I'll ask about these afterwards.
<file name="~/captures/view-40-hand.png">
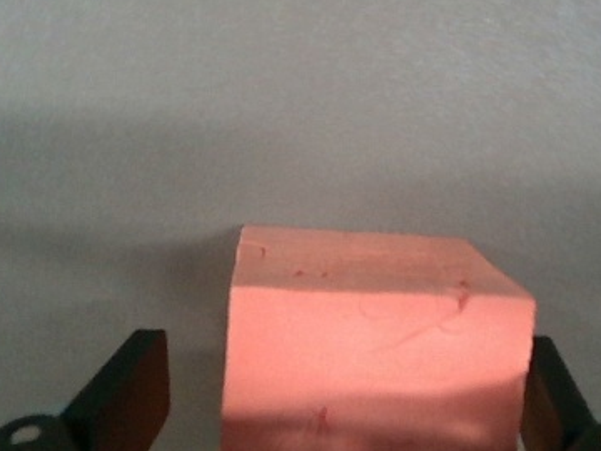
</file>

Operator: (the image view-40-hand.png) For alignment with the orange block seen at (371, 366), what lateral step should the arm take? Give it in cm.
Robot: 0.8 cm right
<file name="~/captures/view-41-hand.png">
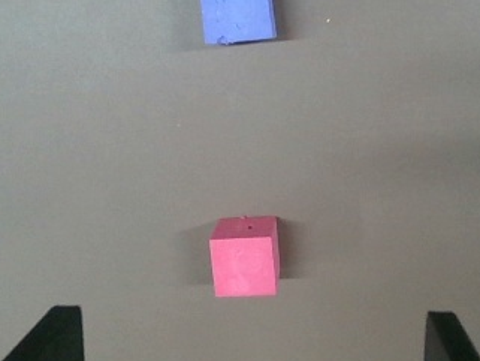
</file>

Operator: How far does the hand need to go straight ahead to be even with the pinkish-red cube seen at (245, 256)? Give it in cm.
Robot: 38.0 cm
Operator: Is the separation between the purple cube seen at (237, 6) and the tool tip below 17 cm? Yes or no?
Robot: no
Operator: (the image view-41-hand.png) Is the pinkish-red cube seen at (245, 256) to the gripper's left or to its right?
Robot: left
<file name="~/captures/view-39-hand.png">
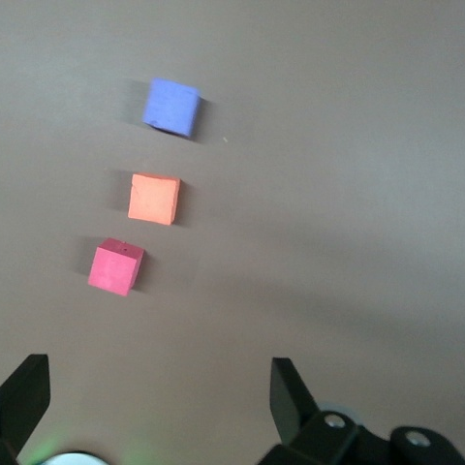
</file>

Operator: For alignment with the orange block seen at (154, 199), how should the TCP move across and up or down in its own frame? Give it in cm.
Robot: 3.1 cm left, 8.2 cm up
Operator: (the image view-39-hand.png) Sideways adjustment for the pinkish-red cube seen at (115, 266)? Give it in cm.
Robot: 8.8 cm left
